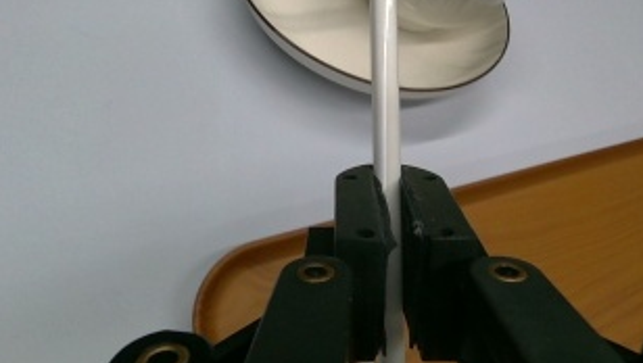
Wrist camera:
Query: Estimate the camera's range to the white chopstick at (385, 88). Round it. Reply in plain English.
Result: From where the picture was taken, the white chopstick at (385, 88) is about 4in away.
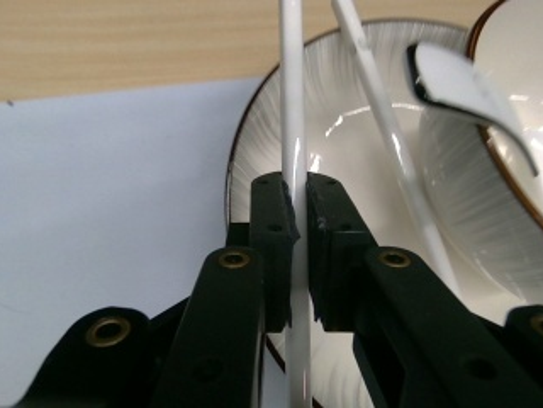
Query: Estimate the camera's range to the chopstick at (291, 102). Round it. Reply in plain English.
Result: From where the picture was taken, the chopstick at (291, 102) is about 4in away.
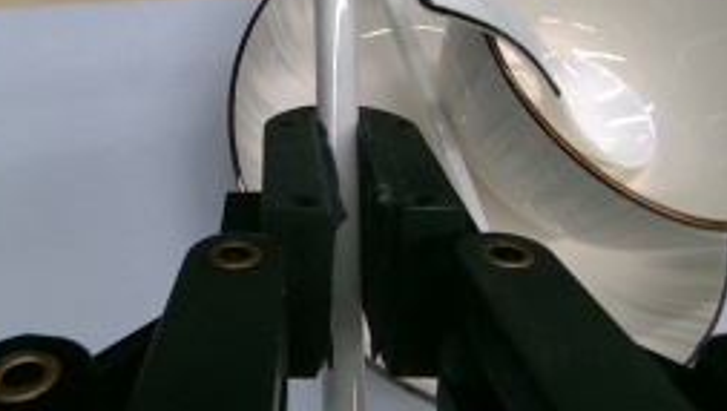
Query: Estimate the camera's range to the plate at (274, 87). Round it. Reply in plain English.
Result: From where the picture was taken, the plate at (274, 87) is about 8in away.
